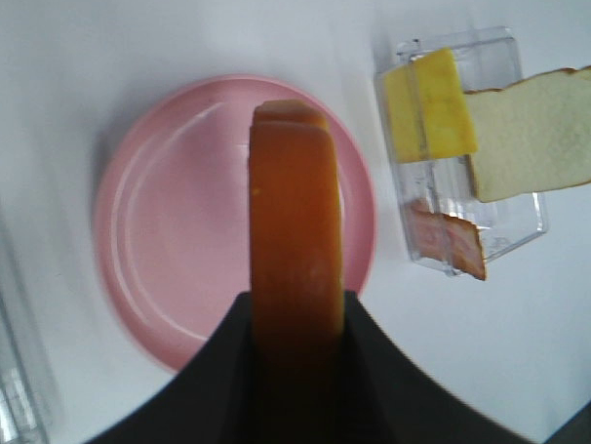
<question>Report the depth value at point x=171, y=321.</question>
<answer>32.7 centimetres</answer>
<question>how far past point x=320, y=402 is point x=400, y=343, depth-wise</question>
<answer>34.5 centimetres</answer>
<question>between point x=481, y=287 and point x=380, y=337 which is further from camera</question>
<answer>point x=481, y=287</answer>
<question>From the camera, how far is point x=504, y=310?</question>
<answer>51.1 centimetres</answer>
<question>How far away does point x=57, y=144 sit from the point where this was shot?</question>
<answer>29.6 centimetres</answer>
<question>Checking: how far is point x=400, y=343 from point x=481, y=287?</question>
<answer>11.5 centimetres</answer>
